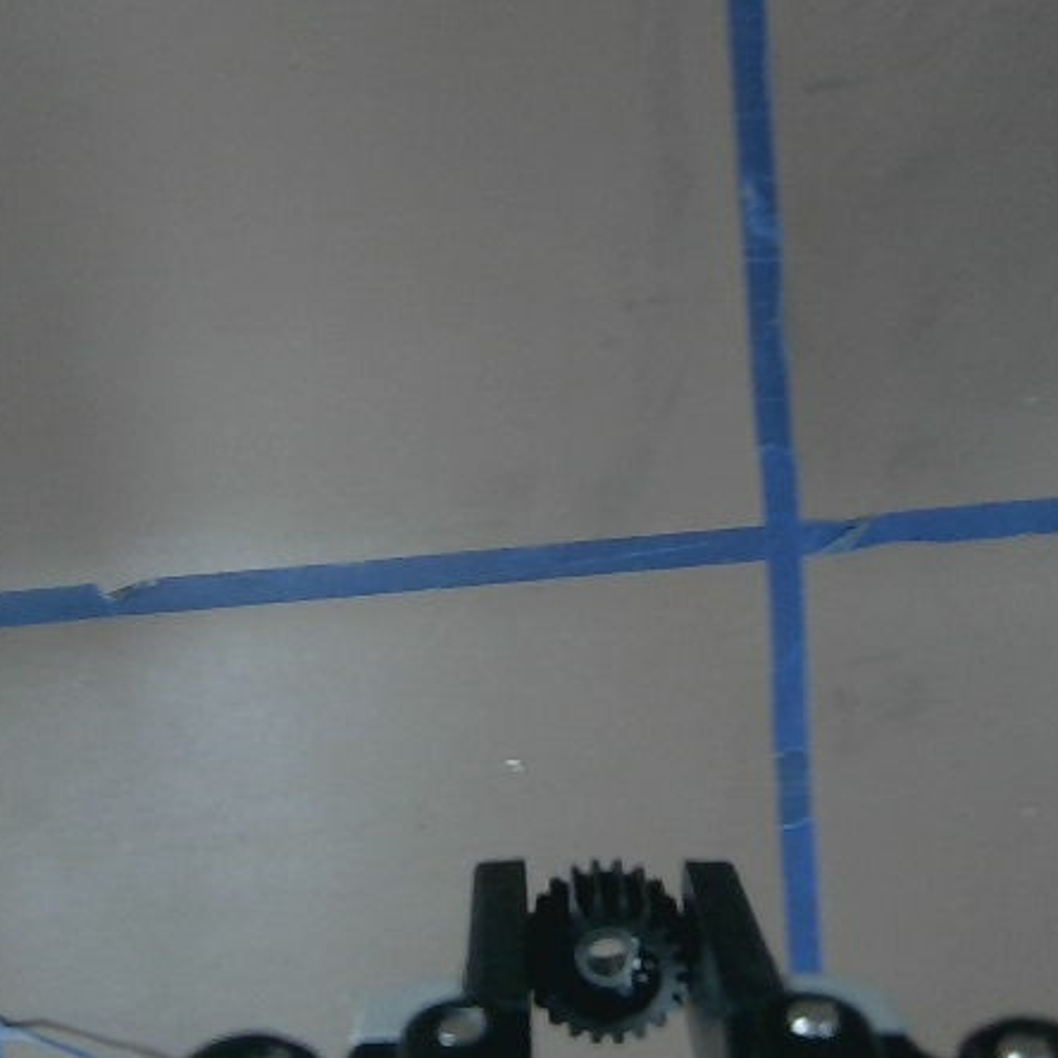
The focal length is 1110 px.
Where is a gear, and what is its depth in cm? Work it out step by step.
Location: (608, 959)
Opposite edges: (608, 868), (608, 1035)
Span in the image = 1035 - 868 = 167 px
Physical span: about 2.1 cm
Distance from the camera = focal length * physical span / span in the image = 1110 * 2.1 / 167 = 14.0 cm
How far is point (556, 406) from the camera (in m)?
0.302
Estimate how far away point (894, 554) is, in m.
0.311
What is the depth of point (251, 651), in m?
0.311
